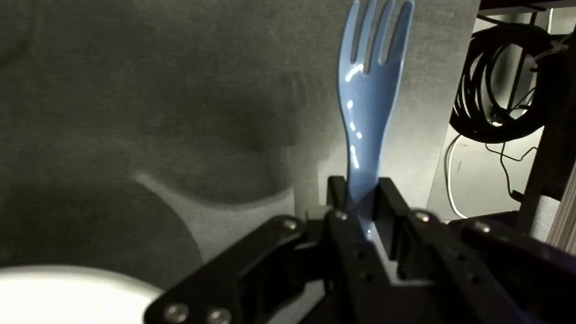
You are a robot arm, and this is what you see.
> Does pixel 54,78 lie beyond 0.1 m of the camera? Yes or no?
yes
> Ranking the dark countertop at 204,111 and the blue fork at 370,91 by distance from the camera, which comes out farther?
The dark countertop, I'd say.
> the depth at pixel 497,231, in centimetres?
About 11.6 cm.
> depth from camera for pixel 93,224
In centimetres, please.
Looks like 18.8 cm.
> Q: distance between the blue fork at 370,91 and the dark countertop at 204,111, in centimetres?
roughly 8.5 cm
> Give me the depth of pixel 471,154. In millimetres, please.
It's roughly 1398 mm from the lens.
